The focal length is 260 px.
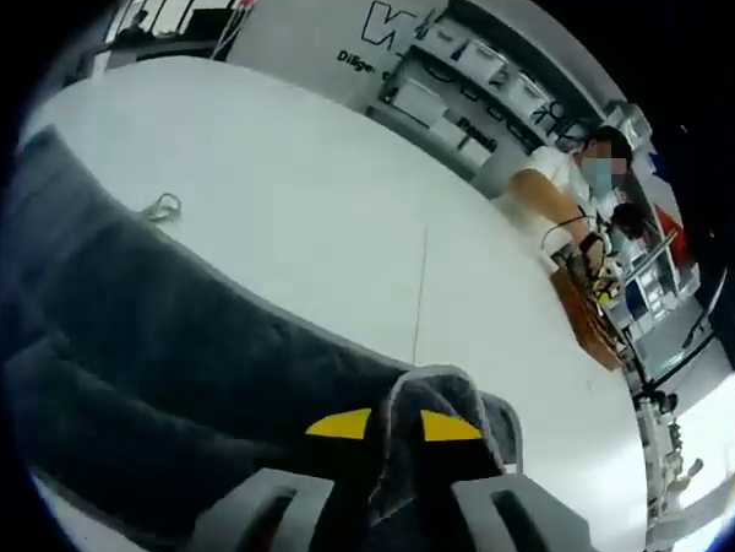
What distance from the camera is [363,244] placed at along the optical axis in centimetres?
25.4

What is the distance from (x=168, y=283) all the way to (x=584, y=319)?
735 mm

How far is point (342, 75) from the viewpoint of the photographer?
1893 millimetres

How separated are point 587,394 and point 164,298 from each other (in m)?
0.613

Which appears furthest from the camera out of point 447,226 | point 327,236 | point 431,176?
point 431,176

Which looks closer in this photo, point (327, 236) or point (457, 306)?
point (327, 236)

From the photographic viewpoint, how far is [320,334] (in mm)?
161

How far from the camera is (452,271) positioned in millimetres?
312

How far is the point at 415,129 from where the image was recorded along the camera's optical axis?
168.4 centimetres

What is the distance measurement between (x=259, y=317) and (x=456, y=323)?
186mm

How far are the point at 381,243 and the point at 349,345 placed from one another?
13.4 cm

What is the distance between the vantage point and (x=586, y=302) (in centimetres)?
54.0

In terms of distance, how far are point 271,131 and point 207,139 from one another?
11.0 centimetres

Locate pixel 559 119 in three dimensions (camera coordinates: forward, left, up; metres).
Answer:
(1.626, -1.780, 1.555)

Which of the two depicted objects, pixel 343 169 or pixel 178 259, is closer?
pixel 178 259

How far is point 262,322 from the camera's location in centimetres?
14.6

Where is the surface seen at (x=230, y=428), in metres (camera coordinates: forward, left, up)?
(0.098, 0.069, -0.073)

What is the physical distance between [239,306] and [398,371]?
11.2 cm

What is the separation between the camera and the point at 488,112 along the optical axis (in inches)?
72.16

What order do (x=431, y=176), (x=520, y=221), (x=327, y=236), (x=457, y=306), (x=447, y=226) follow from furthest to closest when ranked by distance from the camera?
(x=520, y=221)
(x=431, y=176)
(x=447, y=226)
(x=457, y=306)
(x=327, y=236)

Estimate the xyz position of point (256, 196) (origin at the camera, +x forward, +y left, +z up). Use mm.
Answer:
(222, 105, 76)

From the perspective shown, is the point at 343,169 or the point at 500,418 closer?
the point at 500,418

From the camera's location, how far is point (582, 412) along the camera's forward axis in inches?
10.80
